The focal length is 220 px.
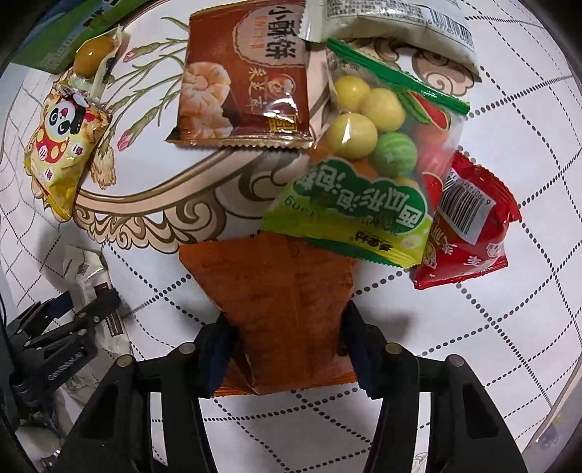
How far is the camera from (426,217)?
0.073m

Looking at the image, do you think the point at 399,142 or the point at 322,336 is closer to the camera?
the point at 399,142

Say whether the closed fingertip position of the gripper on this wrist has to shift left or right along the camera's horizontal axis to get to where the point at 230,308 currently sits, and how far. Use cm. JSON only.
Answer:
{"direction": "left", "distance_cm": 2.6}

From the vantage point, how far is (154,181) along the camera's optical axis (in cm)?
8.6

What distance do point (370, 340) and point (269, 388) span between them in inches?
2.36

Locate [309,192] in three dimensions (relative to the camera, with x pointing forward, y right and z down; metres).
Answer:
(0.072, 0.006, -0.017)

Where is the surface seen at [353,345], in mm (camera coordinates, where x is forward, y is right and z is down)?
(82, 26, 40)

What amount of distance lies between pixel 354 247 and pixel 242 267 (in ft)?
0.140

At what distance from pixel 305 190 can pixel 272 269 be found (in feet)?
0.105

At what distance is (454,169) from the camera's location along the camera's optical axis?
7.3cm

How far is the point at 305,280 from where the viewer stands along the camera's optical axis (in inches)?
3.35

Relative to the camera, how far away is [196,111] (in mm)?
73

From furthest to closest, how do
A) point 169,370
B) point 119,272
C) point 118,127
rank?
point 119,272, point 118,127, point 169,370

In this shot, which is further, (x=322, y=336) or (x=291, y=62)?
(x=322, y=336)

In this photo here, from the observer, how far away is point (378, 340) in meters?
0.074

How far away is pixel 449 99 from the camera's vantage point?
6.3 cm

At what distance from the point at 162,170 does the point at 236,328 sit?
0.255 ft

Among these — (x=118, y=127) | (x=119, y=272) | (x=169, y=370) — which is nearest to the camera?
(x=169, y=370)

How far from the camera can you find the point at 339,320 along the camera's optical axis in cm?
9.1

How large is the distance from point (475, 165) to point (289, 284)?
0.316 feet

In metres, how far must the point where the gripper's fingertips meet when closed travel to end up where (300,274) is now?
0.051

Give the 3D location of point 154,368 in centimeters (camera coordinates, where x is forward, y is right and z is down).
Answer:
(6.0, -4.8, 4.3)

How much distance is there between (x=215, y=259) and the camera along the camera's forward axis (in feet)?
0.283

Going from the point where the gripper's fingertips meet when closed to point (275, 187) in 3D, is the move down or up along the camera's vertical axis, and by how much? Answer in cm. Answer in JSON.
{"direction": "up", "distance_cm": 5.9}

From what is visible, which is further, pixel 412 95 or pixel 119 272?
pixel 119 272

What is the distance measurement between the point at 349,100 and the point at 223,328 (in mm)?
102

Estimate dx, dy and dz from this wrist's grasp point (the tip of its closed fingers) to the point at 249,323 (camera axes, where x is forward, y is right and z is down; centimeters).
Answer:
(-4.0, -1.8, -0.4)
